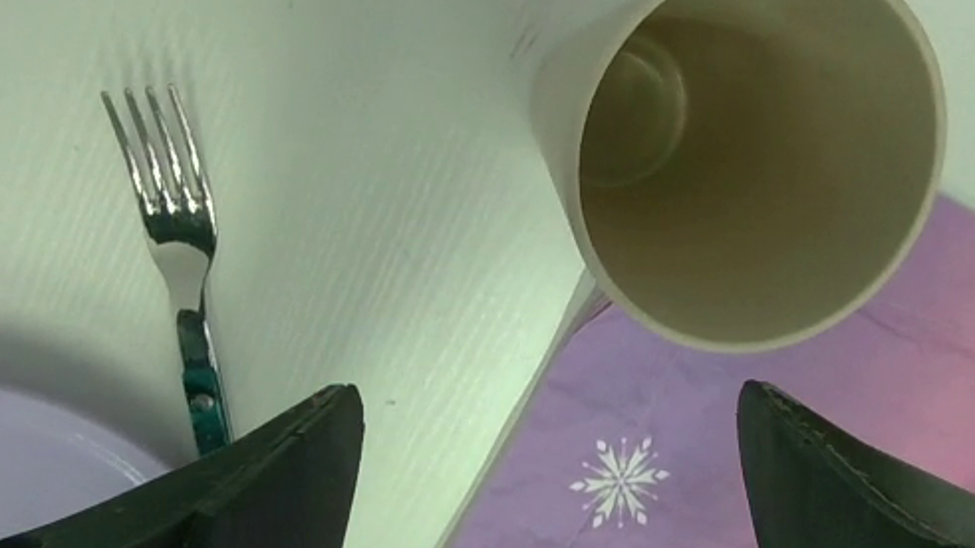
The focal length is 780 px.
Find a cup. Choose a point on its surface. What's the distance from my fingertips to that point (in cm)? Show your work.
Where the fingertips would meet: pixel (547, 403), depth ≈ 14.9 cm
Cup: pixel (751, 141), depth ≈ 24.3 cm
Forward = object depth - fingertip depth = 24.3 - 14.9 = 9.4 cm
Right of the fingertips ≈ 6.5 cm
Down from the fingertips ≈ -7.0 cm
Distance = √(forward² + right² + down²) = √(9.4² + 6.5² + (-7.0)²) = 13.4 cm
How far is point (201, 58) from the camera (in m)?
0.255
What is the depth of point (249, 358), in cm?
29.0
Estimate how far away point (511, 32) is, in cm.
26.9
